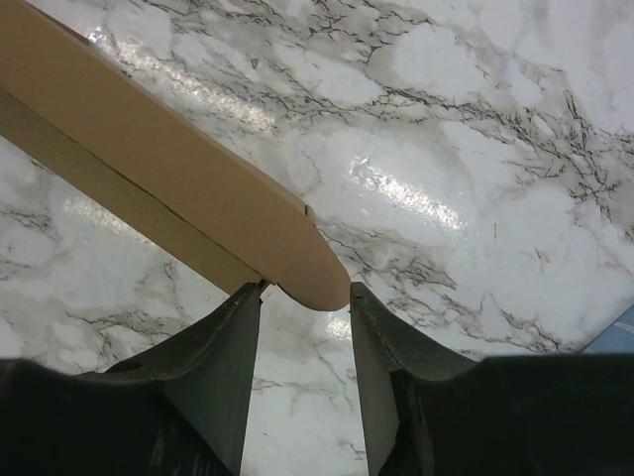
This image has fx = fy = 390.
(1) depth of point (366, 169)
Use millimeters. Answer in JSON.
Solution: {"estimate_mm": 267}
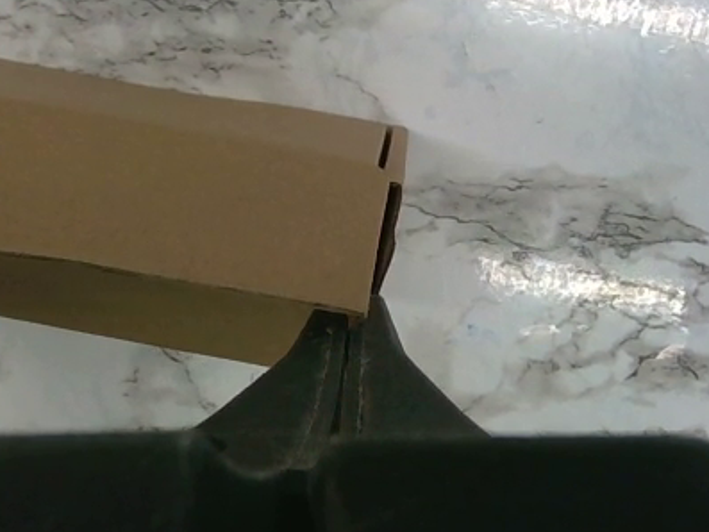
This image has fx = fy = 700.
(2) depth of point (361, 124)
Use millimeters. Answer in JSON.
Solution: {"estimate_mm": 237}
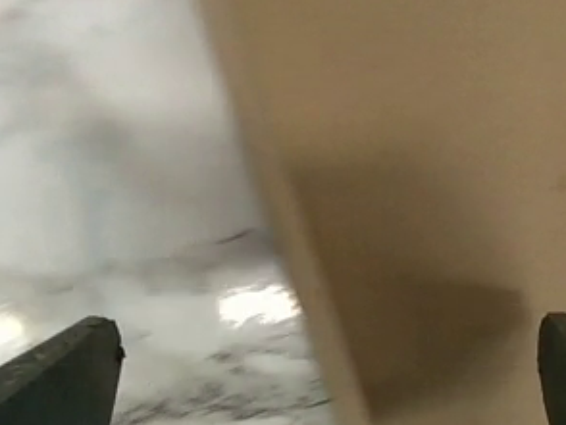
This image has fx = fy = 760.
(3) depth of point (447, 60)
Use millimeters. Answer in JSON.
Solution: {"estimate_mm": 135}
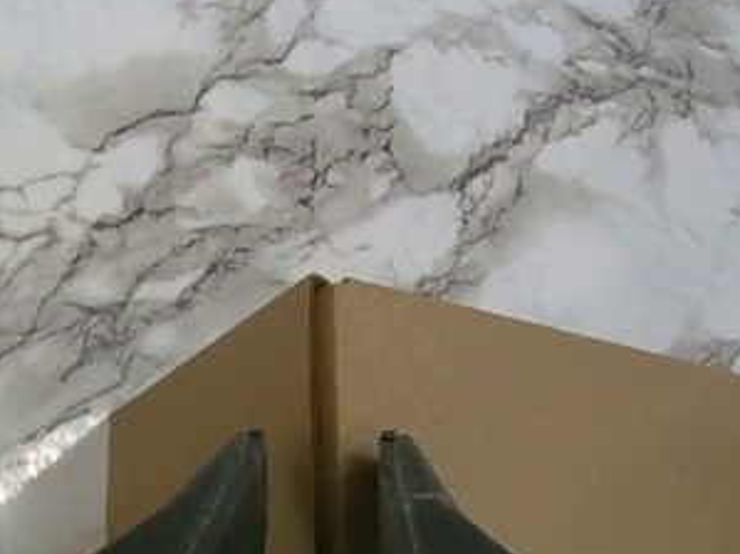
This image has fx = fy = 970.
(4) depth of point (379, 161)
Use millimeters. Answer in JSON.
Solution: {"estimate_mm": 310}
